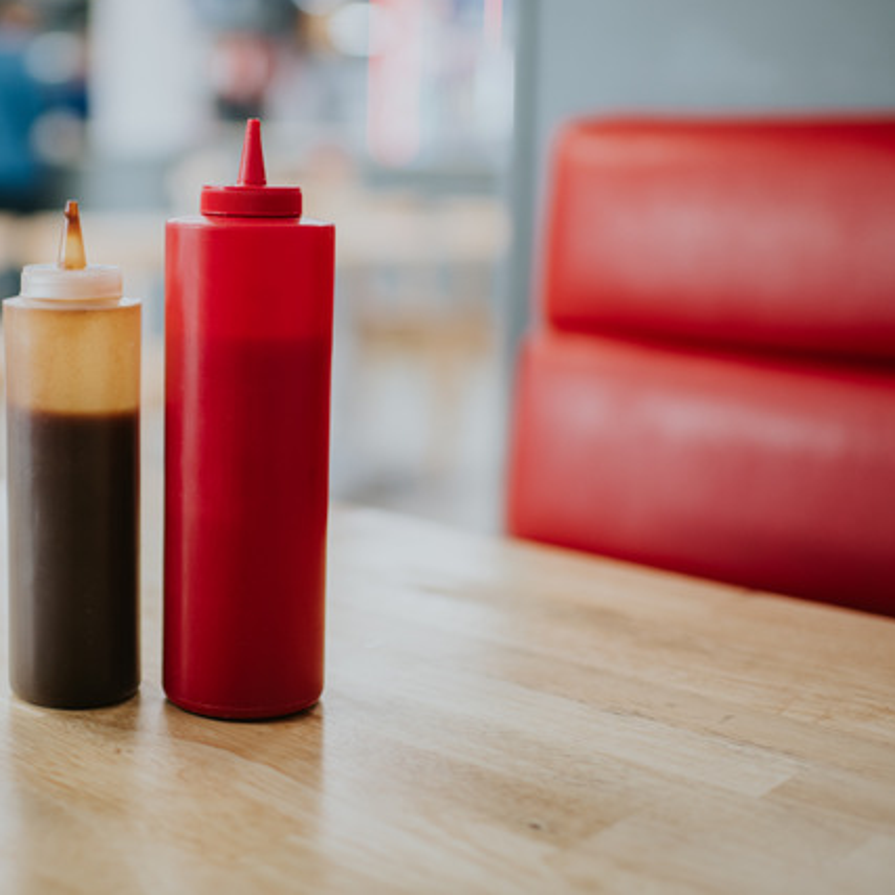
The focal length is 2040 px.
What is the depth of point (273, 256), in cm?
81.2
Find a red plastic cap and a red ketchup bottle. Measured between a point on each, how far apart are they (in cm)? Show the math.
Red plastic cap: at (252, 187), depth ≈ 82.0 cm
Red ketchup bottle: at (246, 447), depth ≈ 82.3 cm
Gap in the image plane ≈ 10.4 cm
Depth gap = 82.3 - 82.0 = 0.3 cm
Total distance = √(gap in the image plane² + depth gap²) = √(10.4² + 0.3²) = 10.4 cm
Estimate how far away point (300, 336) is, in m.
0.82
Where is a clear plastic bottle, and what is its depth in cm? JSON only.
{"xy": [72, 483], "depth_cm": 82.4}
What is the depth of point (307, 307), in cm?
82.0
